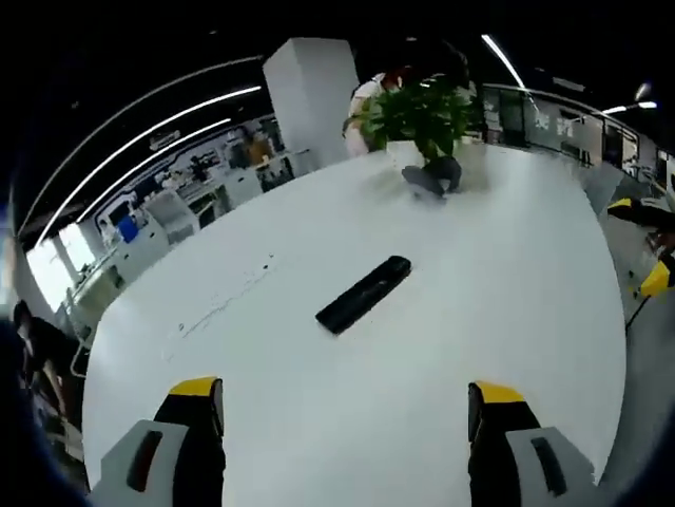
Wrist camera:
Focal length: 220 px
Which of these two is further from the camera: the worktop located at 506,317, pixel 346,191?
Pixel 346,191
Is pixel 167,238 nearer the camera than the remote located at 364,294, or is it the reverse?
The remote located at 364,294
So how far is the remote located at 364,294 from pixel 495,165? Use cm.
83.5 centimetres
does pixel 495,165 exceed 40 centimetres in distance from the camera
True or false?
True
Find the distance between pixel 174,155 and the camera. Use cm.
293.0 centimetres
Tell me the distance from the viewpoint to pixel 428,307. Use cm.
25.8 centimetres
